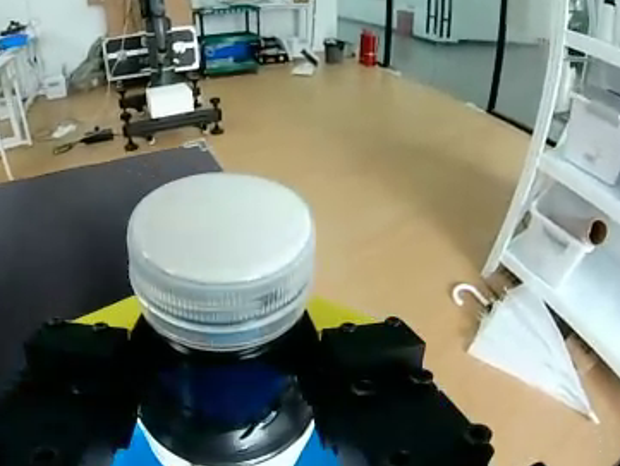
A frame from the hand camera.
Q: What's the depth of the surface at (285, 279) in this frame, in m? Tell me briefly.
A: From the viewpoint of this photo, the surface at (285, 279) is 0.078 m away.
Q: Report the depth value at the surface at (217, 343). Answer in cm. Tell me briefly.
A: The surface at (217, 343) sits 8.0 cm from the camera.
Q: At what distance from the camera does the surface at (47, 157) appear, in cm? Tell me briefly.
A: The camera is separated from the surface at (47, 157) by 200.1 cm.
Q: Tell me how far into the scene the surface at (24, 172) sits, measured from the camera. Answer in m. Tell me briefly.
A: Measured from the camera, the surface at (24, 172) is 1.837 m away.
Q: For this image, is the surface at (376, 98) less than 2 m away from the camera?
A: Nope
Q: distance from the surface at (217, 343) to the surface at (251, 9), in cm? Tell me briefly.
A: Between the surface at (217, 343) and the surface at (251, 9), the distance is 431.9 cm.
